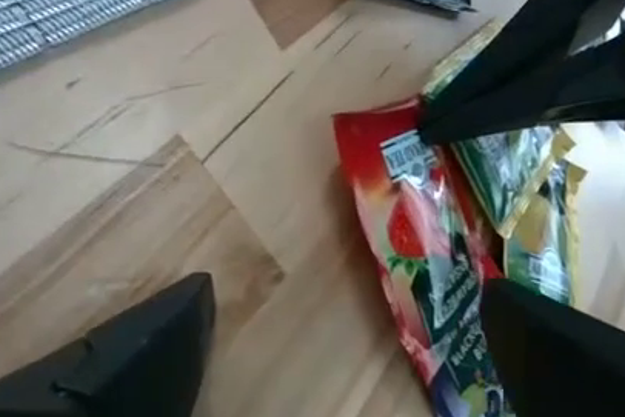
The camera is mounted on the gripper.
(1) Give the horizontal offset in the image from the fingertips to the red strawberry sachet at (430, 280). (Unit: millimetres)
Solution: Right: 27 millimetres
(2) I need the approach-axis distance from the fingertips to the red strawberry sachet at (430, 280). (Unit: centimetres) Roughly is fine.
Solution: 4 centimetres
